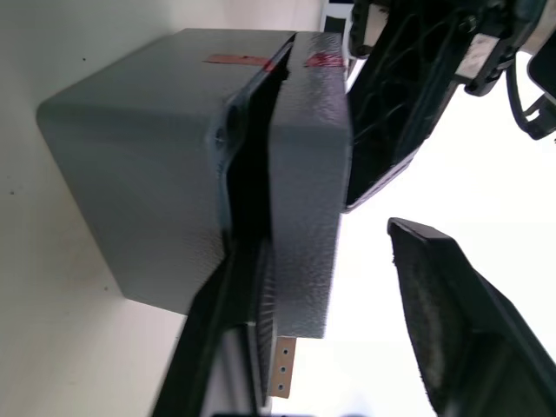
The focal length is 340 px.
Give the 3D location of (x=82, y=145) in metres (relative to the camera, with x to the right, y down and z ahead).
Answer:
(-0.045, -0.014, 0.078)

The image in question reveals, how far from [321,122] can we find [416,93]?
0.04 m

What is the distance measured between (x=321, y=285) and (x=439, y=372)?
0.118 ft

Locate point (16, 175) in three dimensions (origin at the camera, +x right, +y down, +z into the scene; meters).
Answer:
(-0.058, -0.007, 0.075)

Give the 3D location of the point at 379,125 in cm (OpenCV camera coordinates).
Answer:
(2.9, -2.3, 9.9)

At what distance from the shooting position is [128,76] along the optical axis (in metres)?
0.09

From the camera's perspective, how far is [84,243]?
0.330 ft

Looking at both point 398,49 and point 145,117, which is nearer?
point 145,117

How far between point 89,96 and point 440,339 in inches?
3.66

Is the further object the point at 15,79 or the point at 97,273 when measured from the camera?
the point at 97,273

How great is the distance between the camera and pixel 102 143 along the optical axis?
2.97 inches

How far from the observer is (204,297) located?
0.07 meters

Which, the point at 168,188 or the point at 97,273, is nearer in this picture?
the point at 168,188

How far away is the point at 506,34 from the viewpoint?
0.11 m

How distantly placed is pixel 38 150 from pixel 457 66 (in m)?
0.11

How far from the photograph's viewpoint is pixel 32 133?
3.05 inches

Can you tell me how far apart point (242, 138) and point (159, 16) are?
7.6cm

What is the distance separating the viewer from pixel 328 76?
9.0 cm

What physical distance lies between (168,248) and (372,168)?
61mm

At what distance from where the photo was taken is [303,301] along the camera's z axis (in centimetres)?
10.0

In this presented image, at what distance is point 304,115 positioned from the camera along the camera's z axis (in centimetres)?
7.2
